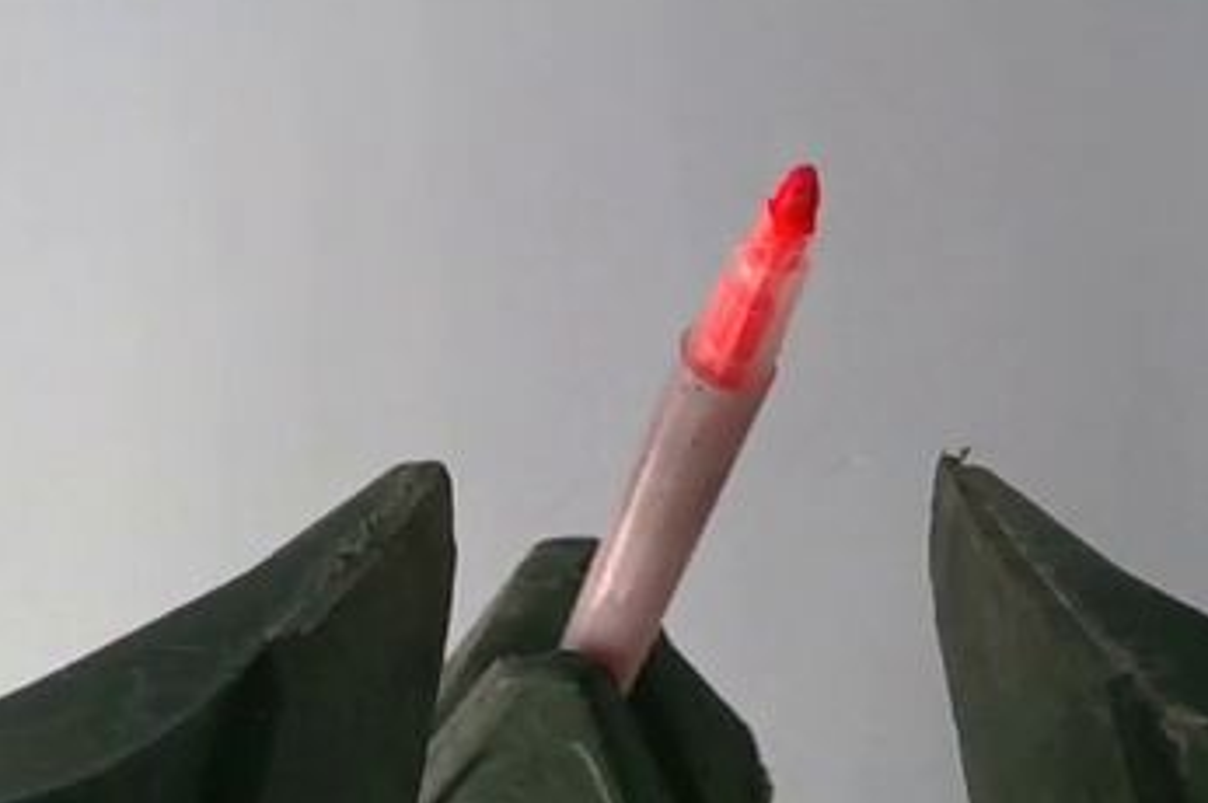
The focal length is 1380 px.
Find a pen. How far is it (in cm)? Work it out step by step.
Location: (731, 354)
Edges: (660, 405), (744, 439)
Size in pixels = √((744 - 660)² + (439 - 405)²) = 91 px
Actual size ≈ 1.0 cm
Depth = focal length · actual size / size in pixels = 1380 · 1.0 / 91 = 15.2 cm
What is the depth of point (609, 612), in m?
0.173
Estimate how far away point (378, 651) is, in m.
0.117
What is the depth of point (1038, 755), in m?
0.102
